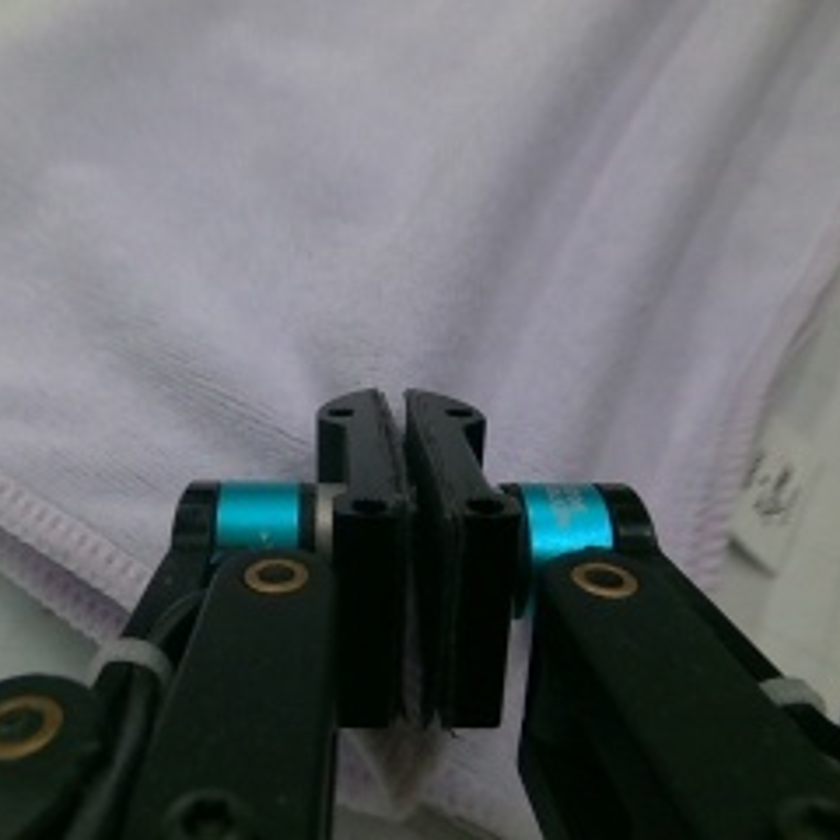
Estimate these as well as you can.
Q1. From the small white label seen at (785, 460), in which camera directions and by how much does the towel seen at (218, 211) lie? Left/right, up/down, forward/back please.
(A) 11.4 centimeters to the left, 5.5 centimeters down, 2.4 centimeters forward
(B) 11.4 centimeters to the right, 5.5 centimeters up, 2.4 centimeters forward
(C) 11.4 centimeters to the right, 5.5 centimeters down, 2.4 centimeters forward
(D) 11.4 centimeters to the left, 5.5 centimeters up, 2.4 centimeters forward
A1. (D)

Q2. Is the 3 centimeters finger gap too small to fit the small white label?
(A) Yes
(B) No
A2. (B)

